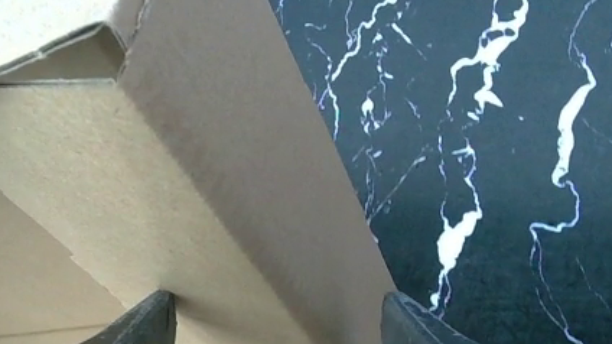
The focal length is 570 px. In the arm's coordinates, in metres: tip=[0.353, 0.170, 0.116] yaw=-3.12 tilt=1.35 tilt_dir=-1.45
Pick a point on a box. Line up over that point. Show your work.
Box: at (70, 127)
Where the gripper would land: (276, 305)
Error right in the picture: about -0.006 m
Error up in the picture: about 0.011 m
Picture right, in the arm's axes = (cos(yaw), sin(yaw)) = (cos(-3.12), sin(-3.12)) = (-1.000, -0.022)
Picture up, in the arm's axes = (-sin(yaw), cos(yaw)) = (0.022, -1.000)
Move = error right * picture right + error up * picture up = -0.006 * (-1.000, -0.022) + 0.011 * (0.022, -1.000) = (0.006, -0.011) m
Target = tip + move = (0.353, 0.170) + (0.006, -0.011) = (0.359, 0.159) m
Length of the move = sqrt(0.006^2 + (-0.011)^2) = 0.013 m
Already lined up (within 0.02 m)? 0.013 < 0.02, so yes
